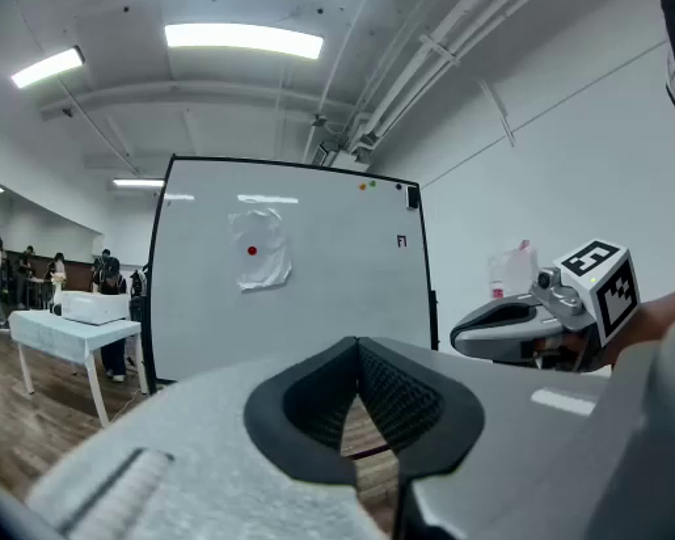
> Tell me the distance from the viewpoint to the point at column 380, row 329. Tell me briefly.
The point at column 380, row 329 sits about 84.5 cm away.
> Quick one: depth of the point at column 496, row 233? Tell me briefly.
I'd say 118.1 cm.
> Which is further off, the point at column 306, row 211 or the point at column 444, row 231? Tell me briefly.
The point at column 444, row 231 sits farther back.
